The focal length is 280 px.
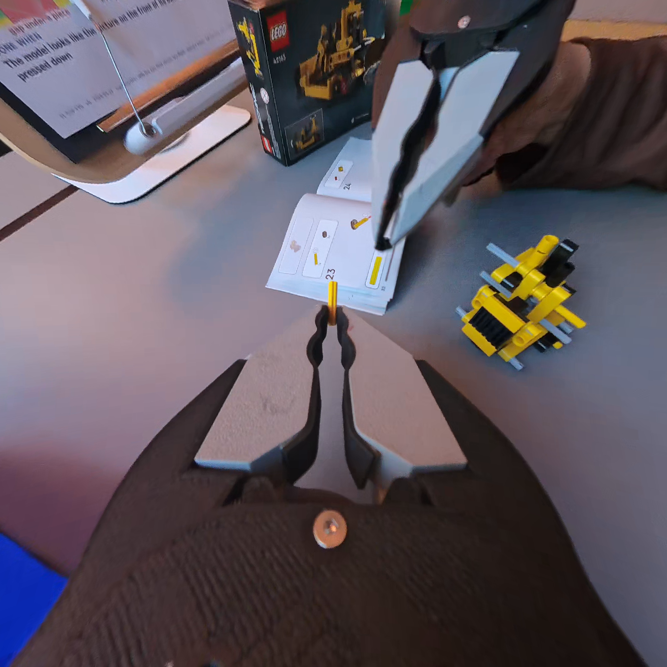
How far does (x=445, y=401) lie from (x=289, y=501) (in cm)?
11.8

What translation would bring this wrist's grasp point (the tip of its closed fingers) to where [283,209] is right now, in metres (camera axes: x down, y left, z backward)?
(-0.110, 0.050, -0.130)

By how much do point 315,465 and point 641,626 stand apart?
15.9 cm

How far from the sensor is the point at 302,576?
0.044m

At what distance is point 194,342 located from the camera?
0.694 feet

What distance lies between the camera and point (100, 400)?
19.3 cm

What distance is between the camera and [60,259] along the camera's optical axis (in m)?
0.267

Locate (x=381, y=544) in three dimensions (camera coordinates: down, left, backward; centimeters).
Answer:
(3.6, -0.8, -4.8)

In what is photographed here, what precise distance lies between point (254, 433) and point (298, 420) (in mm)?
12

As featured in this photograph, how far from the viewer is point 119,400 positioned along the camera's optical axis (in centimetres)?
19.2

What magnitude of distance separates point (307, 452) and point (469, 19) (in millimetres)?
217

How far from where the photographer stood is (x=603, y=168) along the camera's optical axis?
235 mm

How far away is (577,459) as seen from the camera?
0.511 ft

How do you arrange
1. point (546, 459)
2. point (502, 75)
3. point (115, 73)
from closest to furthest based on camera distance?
point (502, 75) → point (546, 459) → point (115, 73)

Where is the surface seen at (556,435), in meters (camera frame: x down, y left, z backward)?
(0.059, -0.130, -0.163)

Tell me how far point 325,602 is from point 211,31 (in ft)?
1.419

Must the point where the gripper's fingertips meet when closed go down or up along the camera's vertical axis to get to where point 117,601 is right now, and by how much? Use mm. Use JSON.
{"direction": "down", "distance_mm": 55}

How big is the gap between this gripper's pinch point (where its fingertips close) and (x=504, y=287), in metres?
0.117

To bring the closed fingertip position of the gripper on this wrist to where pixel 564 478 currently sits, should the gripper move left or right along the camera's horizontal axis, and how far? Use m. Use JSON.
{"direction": "right", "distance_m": 0.125}

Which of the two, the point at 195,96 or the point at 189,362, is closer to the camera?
the point at 189,362

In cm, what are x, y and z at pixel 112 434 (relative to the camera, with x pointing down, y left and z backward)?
(6.5, 14.3, -18.1)

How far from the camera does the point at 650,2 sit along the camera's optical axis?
423 mm

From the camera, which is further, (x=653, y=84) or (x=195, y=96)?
(x=195, y=96)

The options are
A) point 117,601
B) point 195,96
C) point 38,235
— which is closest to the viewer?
point 117,601

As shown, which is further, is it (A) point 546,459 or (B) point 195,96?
(B) point 195,96

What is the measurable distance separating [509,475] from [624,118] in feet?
0.985

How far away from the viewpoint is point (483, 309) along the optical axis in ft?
0.560
